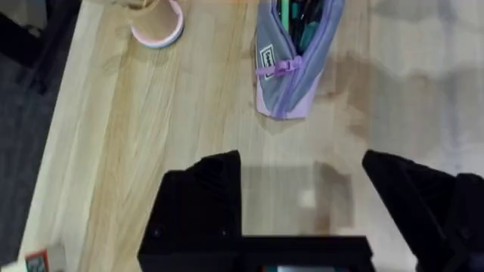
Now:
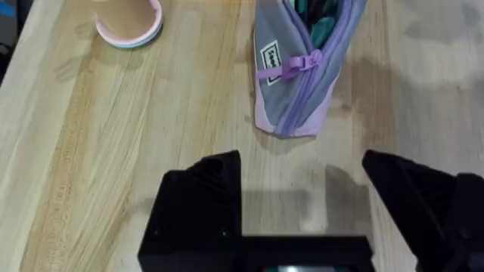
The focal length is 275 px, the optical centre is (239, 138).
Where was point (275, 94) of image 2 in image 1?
[270, 87]
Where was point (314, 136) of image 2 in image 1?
[303, 118]
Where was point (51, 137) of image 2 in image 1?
[102, 120]
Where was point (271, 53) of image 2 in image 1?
[267, 54]
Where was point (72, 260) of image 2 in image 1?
[124, 208]
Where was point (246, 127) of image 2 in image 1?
[250, 111]
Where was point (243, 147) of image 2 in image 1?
[247, 127]
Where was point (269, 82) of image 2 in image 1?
[266, 77]
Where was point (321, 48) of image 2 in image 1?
[301, 54]
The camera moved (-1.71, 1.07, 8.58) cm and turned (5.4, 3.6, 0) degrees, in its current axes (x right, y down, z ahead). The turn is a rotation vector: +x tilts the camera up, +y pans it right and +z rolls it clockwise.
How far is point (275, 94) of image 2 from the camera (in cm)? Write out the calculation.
Same point in image 1: (270, 87)
Lens distortion: small
With the camera's turn undone = (270, 87) rotated by (-5.4, -3.6, 0) degrees = (252, 114)
Shift in x = 252 - 275 = -23 px
Pixels from centre = 252 - 239 = 13 px
Depth = (focal length * move right - pixels from centre * move ahead) / shift = (275 * (-1.71) - 13 * 8.58) / (-23) = (-470.25 - 111.54) / (-23) = -581.79 / (-23) = 25.3 cm
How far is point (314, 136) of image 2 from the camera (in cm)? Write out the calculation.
Same point in image 1: (303, 118)
Lens distortion: small
With the camera's turn undone = (303, 118) rotated by (-5.4, -3.6, 0) degrees = (285, 144)
Shift in x = 285 - 314 = -29 px
Pixels from centre = 285 - 239 = 46 px
Depth = (focal length * move right - pixels from centre * move ahead) / shift = (275 * (-1.71) - 46 * 8.58) / (-29) = (-470.25 - 394.68) / (-29) = -864.93 / (-29) = 29.8 cm
